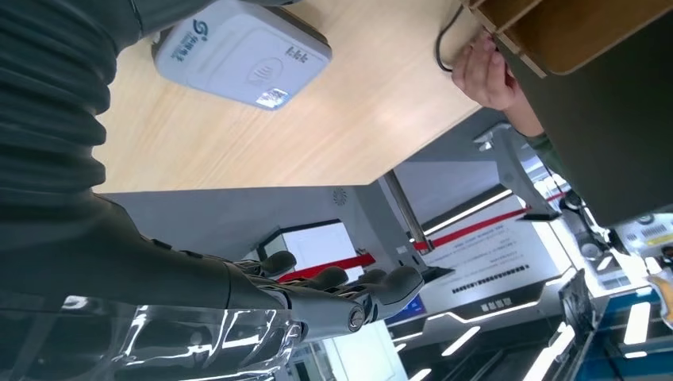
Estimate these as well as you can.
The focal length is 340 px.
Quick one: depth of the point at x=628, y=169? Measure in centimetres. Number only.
22.8
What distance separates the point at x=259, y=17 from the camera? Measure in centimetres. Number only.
22.2
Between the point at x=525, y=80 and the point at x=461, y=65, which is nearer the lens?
point at x=525, y=80
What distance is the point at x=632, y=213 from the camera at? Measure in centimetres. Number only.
22.7
